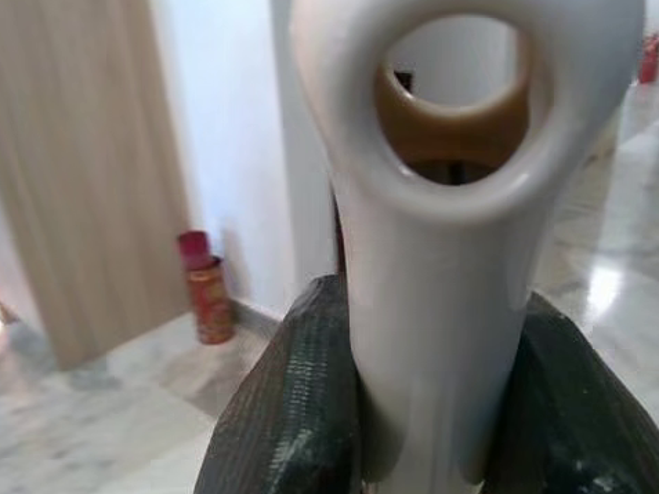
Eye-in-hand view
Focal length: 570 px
Depth of the spot at pixel (485,435) from the viewer? Say it as you would aloud.
Seven centimetres
distance the spot at pixel (441,329) and the spot at pixel (395,435)
Say it as you would aloud.
Two centimetres
Report the depth value at the spot at pixel (397,445). Say it as you would aloud.
Seven centimetres
Say the depth of the spot at pixel (470,385). Say it as you would aloud.
Six centimetres
How far is the spot at pixel (395,435) from where the picture was taken? Say it as you would aloud.
Seven centimetres
Is the gap between the camera and the spot at pixel (386,473) smaller than 3.7 centimetres?
No
